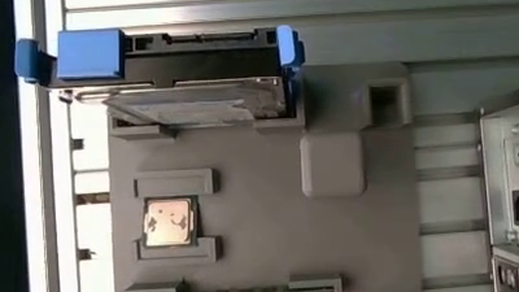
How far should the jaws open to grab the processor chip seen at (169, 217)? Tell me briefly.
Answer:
Probably around 35 millimetres.
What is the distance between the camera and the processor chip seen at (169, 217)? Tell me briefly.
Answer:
It's about 355 millimetres away.
